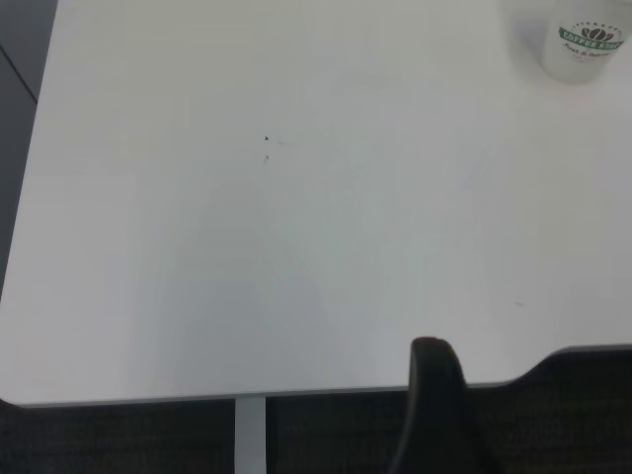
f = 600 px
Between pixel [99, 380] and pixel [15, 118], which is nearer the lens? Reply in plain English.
Should be pixel [99, 380].
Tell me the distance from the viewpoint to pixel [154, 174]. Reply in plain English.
Looks like 55.4 cm.
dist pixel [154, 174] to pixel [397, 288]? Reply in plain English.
My estimate is 24.4 cm.
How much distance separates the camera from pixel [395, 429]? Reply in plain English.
Around 133.2 cm.
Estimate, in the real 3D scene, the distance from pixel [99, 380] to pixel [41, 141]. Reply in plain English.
Estimated: 24.3 cm.
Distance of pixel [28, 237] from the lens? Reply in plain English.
Approximately 52.9 cm.
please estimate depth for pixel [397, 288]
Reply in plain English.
I'd say 50.0 cm.
